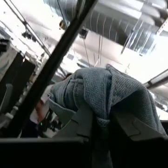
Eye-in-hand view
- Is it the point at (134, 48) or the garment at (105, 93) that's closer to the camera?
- The garment at (105, 93)
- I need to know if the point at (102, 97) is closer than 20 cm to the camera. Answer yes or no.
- Yes
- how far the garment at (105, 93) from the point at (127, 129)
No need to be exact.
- 3 cm
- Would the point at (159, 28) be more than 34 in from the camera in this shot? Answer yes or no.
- Yes
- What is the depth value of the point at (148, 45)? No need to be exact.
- 234 cm
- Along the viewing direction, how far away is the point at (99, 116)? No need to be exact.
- 9 cm
